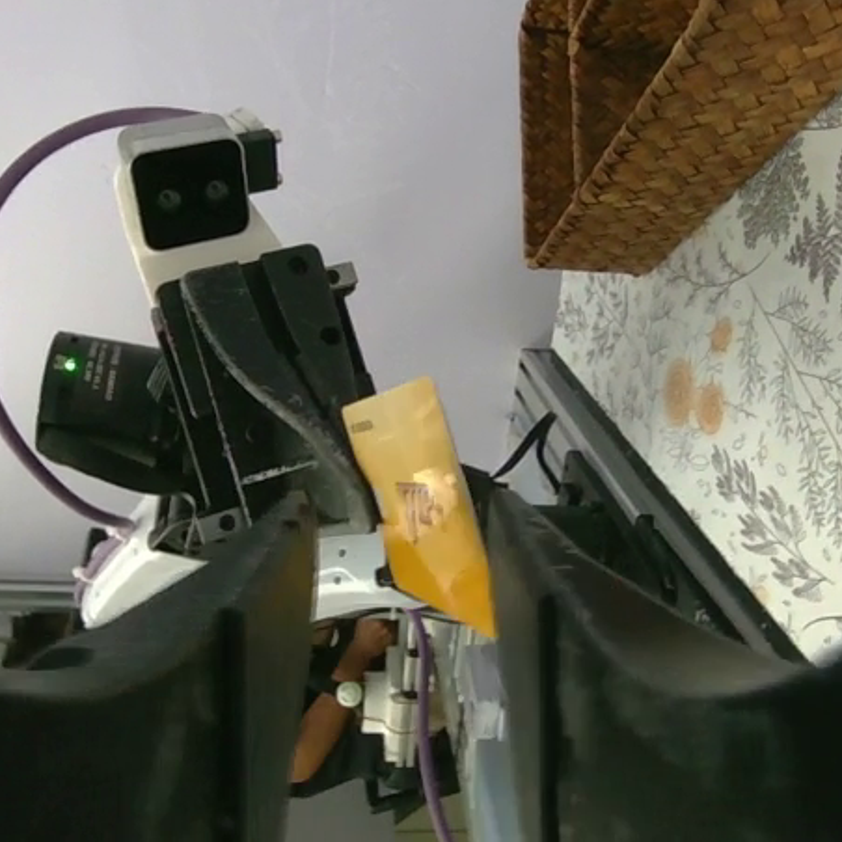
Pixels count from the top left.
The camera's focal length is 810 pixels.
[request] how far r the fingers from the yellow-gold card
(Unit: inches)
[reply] 1.6
